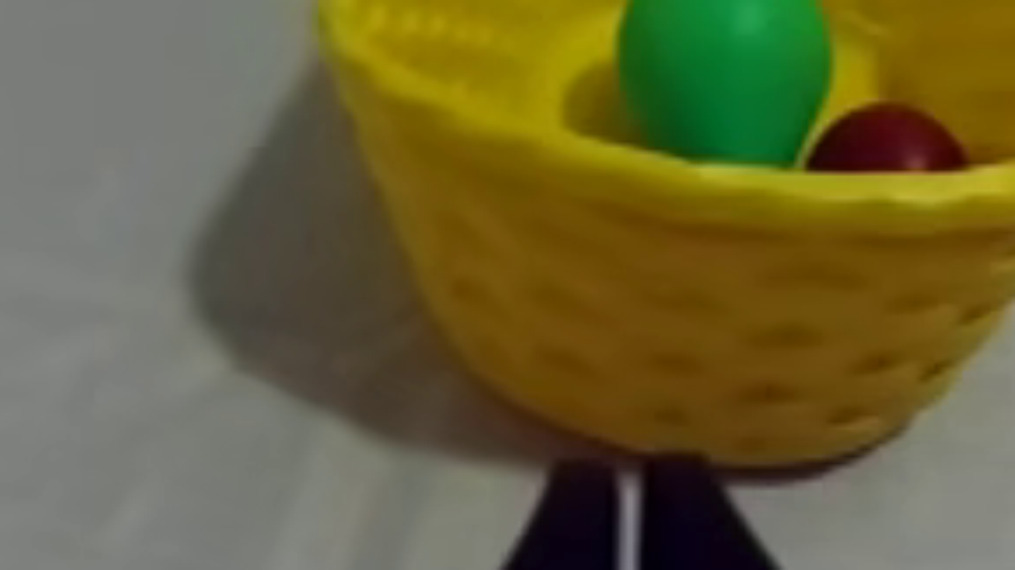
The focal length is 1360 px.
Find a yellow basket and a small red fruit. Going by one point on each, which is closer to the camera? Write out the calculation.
Yellow basket: at (726, 312), depth ≈ 27.4 cm
Small red fruit: at (887, 138), depth ≈ 35.6 cm
Compare the depths: 27.4 < 35.6
Closer: yellow basket
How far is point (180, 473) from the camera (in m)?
0.321
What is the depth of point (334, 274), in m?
0.375
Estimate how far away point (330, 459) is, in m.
0.324
